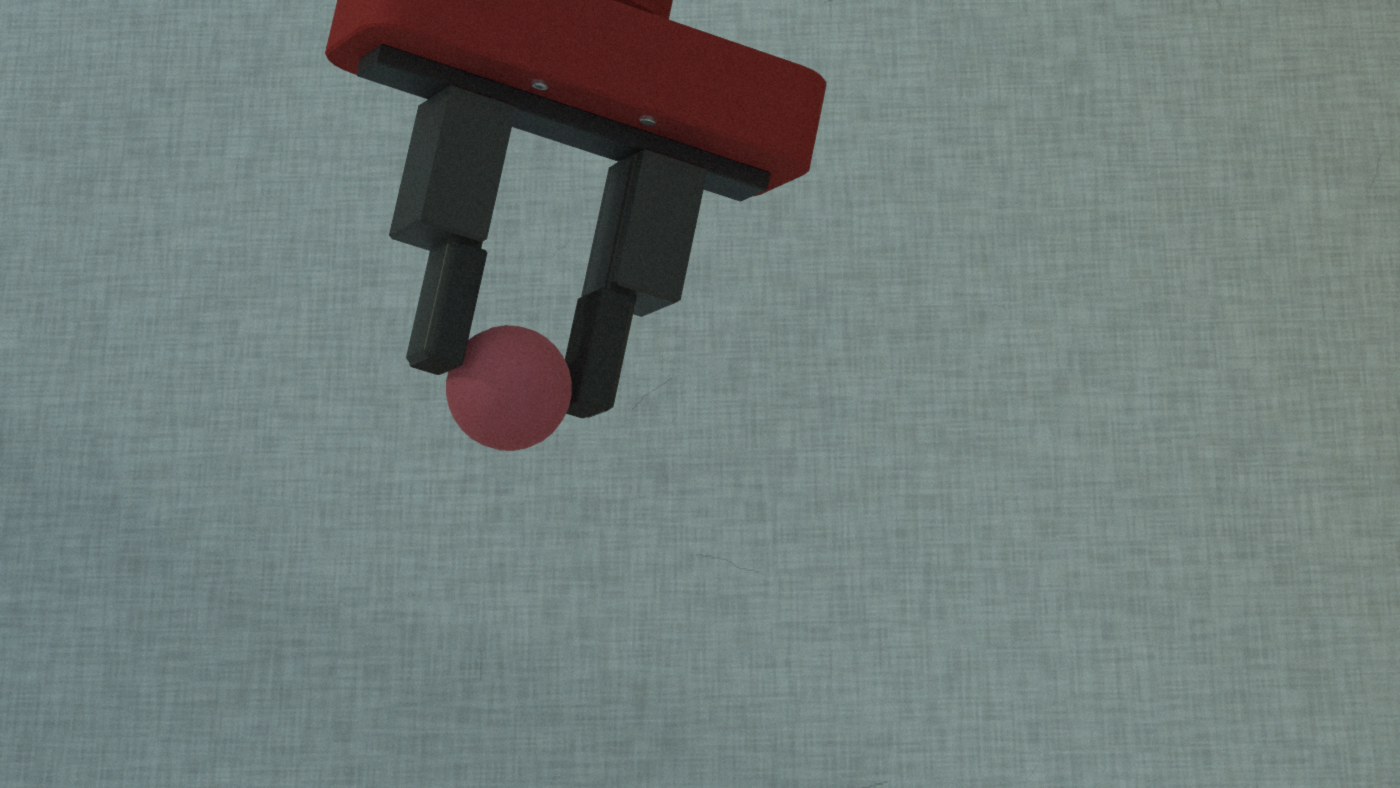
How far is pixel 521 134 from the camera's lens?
138.9 centimetres

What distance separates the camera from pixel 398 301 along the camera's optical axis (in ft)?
4.44

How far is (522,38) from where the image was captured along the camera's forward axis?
1101 mm

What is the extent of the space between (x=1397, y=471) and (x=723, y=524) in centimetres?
22.5

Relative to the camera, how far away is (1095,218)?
4.469 ft

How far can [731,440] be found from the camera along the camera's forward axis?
51.89 inches

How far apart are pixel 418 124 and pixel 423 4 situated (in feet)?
0.15

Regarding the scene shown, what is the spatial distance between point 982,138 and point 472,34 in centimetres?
33.0

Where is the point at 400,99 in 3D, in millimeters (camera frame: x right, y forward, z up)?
(-107, 1399, 105)

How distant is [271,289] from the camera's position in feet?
4.45

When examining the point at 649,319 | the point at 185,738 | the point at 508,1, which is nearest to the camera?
the point at 508,1

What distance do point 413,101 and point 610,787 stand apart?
0.929 ft

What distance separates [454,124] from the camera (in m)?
1.10

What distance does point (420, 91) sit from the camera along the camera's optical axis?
1.12 meters

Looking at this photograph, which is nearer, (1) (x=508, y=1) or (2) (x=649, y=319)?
(1) (x=508, y=1)

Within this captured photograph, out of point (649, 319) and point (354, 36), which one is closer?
point (354, 36)

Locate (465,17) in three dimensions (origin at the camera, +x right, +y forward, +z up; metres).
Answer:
(-0.066, 1.095, 0.105)

